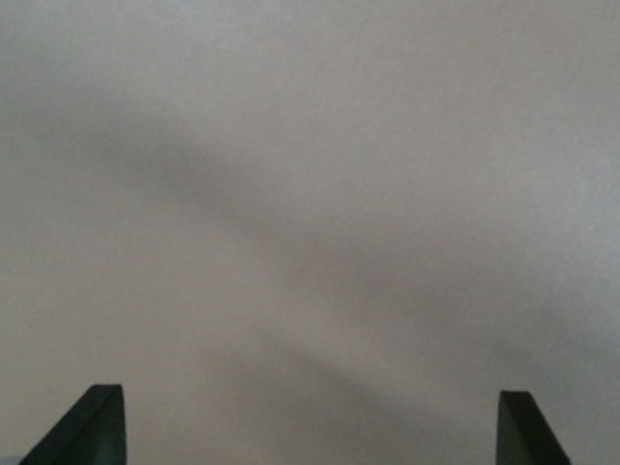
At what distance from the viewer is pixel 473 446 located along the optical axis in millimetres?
298

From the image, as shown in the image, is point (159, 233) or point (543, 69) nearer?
point (543, 69)

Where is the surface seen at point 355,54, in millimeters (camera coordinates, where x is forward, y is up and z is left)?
(261, 75, -19)

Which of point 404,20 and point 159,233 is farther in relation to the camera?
point 159,233

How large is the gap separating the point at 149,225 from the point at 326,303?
8.5 centimetres

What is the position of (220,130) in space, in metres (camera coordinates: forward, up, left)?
(0.271, 0.044, 0.038)

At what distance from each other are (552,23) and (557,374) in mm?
157

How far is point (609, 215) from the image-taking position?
272 mm

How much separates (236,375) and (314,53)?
0.15 meters

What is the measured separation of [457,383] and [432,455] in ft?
0.12

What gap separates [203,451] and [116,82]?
170mm

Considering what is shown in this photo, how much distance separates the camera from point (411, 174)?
10.68 inches

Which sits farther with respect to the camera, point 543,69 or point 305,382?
point 305,382

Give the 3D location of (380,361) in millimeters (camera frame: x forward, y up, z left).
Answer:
(290, -58, -32)

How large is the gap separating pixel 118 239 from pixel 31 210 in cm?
3.9

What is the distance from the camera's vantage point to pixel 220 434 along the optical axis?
301 millimetres

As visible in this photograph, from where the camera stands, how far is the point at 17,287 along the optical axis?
289mm

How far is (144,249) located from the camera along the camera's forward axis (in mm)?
284

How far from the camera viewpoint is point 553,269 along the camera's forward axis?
278mm

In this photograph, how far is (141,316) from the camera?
290 millimetres

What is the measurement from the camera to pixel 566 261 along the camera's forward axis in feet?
0.91
